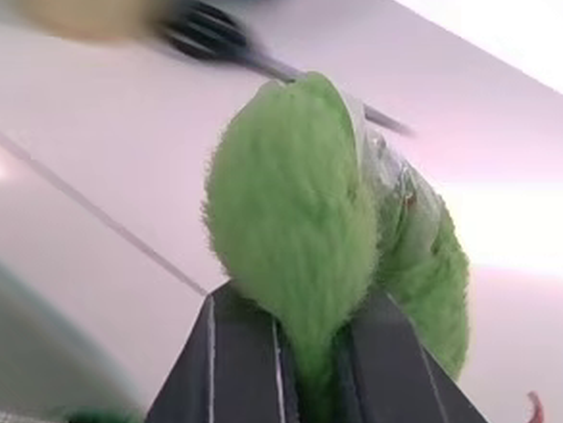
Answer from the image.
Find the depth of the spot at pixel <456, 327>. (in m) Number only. 0.113
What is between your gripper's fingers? A fuzzy green item
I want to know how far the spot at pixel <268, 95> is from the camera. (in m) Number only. 0.088
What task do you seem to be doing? Picking up or moving an object
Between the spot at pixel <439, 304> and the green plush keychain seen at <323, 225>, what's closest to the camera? green plush keychain seen at <323, 225>
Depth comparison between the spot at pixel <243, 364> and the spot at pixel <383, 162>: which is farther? spot at pixel <383, 162>
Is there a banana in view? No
